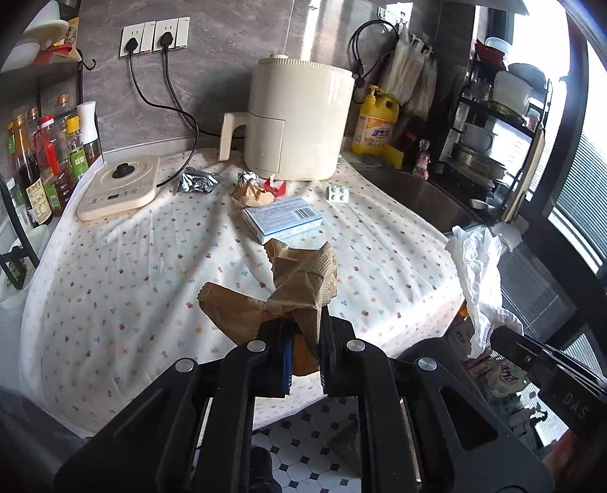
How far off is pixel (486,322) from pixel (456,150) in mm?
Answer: ~721 mm
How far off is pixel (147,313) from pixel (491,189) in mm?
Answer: ~932 mm
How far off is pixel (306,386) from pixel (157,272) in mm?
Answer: ~228 mm
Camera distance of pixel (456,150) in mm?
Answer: ~603 mm
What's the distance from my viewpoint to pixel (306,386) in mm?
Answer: ~232 mm
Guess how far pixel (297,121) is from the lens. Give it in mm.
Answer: ~393 mm
